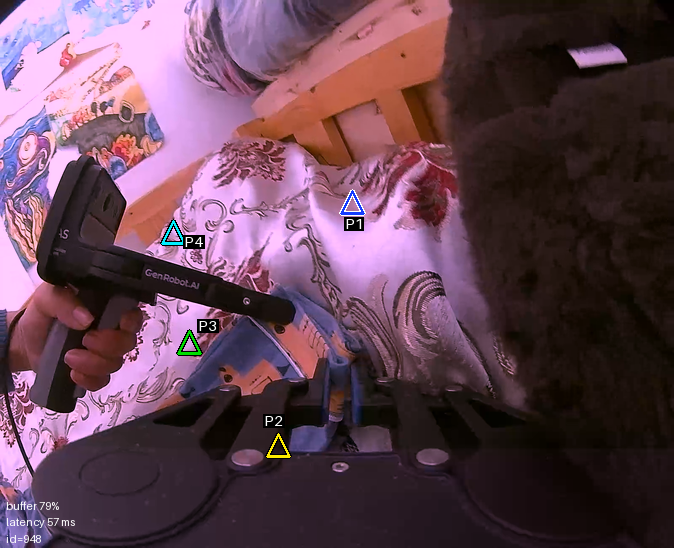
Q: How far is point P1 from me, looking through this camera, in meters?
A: 0.201 metres
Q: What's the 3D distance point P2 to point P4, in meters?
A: 0.573 metres
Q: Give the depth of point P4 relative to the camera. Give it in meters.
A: 0.526 metres
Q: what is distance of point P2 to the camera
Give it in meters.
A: 0.061 metres
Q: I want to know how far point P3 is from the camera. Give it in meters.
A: 0.323 metres
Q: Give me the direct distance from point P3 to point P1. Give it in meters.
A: 0.246 metres
